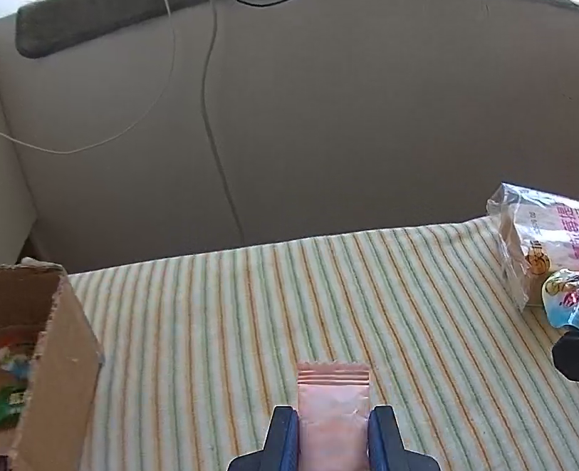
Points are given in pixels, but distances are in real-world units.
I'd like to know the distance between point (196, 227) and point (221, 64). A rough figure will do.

25 centimetres

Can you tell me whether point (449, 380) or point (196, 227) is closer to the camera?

point (449, 380)

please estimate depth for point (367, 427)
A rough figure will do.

11 centimetres

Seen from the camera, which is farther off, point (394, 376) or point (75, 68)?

point (75, 68)

